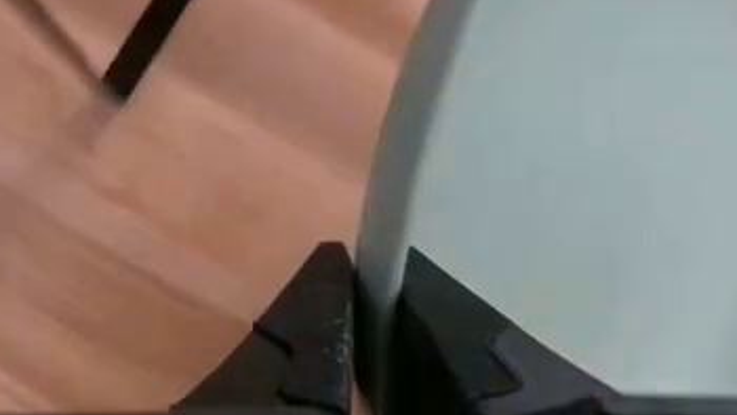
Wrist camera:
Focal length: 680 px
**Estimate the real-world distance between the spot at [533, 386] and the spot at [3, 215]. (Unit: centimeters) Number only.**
19.2

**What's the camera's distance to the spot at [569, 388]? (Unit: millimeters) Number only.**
66

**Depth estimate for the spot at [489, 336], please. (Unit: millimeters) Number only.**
76

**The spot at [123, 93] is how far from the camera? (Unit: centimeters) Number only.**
21.5

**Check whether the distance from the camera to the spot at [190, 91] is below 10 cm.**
no

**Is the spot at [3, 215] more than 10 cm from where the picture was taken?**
yes

